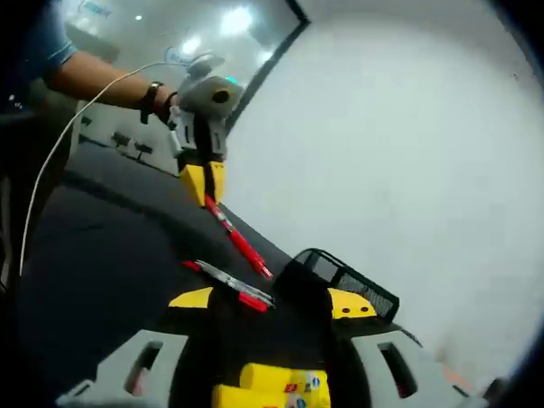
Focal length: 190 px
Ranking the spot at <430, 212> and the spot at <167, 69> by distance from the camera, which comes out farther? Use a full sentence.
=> Between the spot at <430, 212> and the spot at <167, 69>, the greater distance from the camera belongs to the spot at <167, 69>.
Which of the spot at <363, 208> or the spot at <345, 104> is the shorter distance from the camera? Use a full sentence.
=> In this photo, of the spot at <363, 208> and the spot at <345, 104>, the one closer to the camera is the spot at <363, 208>.
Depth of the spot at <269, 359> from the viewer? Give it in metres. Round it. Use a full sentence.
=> The spot at <269, 359> has a depth from the camera of 0.15 m.
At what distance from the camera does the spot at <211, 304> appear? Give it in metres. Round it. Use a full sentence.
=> The depth of the spot at <211, 304> is 0.08 m.
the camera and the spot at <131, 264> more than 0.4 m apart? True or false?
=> false
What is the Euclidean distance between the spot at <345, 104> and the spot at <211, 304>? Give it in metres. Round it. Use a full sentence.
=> Measured point to point, the spot at <345, 104> and the spot at <211, 304> are 0.85 m apart.
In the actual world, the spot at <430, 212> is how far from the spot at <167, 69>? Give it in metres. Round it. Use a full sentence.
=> As the crow flies, the spot at <430, 212> to the spot at <167, 69> is 1.20 m.
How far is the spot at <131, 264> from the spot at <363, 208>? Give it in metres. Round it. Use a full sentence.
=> The real-world distance between the spot at <131, 264> and the spot at <363, 208> is approximately 0.62 m.
